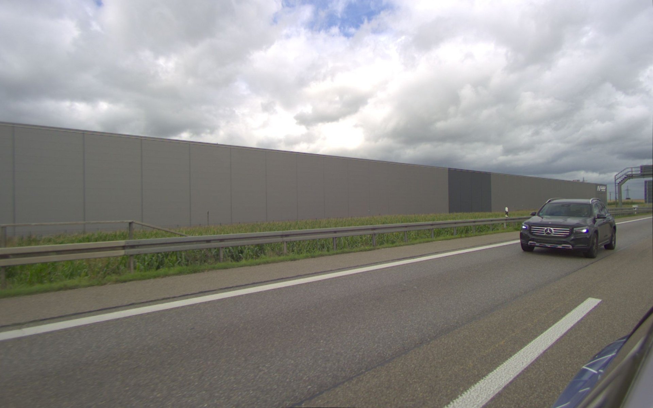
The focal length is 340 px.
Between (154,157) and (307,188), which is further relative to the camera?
(307,188)

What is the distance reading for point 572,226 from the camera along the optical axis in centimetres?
934

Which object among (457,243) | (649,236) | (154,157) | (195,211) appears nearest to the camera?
(457,243)

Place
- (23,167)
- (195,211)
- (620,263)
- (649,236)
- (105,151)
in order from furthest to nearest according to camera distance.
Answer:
(195,211), (105,151), (23,167), (649,236), (620,263)

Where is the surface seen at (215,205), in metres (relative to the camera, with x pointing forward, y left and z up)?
(60.13, 19.01, -0.98)

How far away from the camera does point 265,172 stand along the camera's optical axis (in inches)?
2619

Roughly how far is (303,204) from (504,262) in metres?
64.2

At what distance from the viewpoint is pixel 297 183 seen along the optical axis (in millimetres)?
71266

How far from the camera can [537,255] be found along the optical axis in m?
9.50

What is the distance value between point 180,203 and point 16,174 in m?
20.7

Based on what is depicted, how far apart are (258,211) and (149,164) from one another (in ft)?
67.8

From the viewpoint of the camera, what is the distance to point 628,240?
13.4m

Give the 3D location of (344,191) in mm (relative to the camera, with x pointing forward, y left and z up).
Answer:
(79298, -5168, 1950)

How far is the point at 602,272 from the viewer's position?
727 centimetres

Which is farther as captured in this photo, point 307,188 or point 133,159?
point 307,188

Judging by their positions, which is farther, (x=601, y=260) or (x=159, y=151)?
(x=159, y=151)

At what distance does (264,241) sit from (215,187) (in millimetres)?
53833

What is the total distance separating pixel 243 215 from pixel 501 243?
55.4 m

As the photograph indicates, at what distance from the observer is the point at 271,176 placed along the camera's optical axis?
6719 centimetres

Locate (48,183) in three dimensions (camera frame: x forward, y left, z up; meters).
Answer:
(45.76, 37.04, 2.23)

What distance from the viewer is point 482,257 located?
360 inches

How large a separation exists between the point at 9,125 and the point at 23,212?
10821 mm

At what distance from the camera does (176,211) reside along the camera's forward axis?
55915 millimetres
